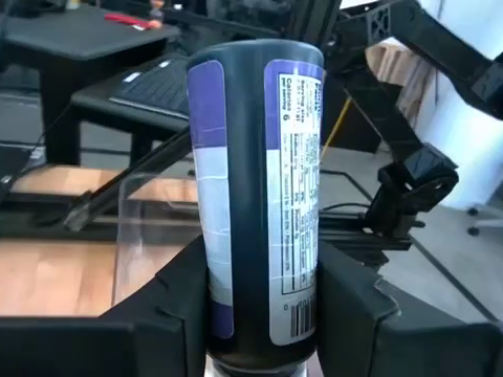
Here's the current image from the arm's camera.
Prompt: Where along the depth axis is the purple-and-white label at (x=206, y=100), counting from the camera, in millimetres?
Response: 77 millimetres

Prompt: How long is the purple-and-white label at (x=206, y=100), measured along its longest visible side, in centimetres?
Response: 6.5 centimetres

